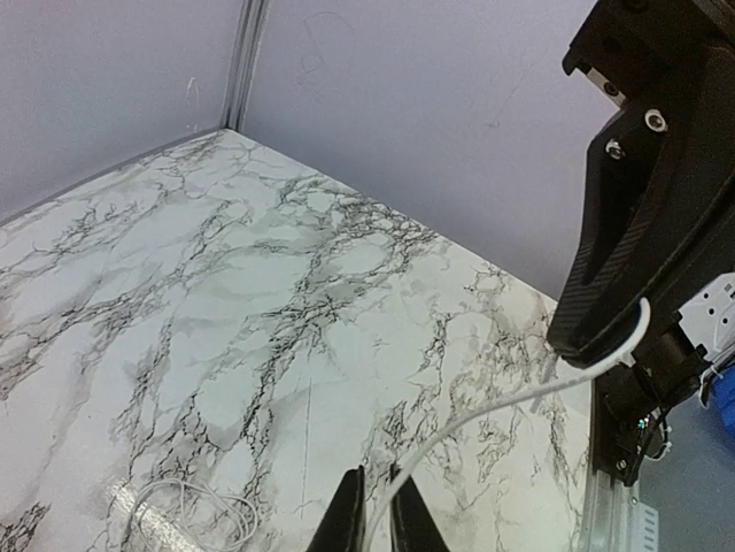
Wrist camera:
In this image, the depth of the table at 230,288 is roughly 37.2 cm.
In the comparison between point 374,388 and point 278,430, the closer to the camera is point 278,430.
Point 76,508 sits 17.9 cm from the camera.
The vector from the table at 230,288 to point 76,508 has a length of 25.1 cm.
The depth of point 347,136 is 61.5 cm.
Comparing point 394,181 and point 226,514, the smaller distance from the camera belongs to point 226,514.
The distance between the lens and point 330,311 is 39.2 cm.
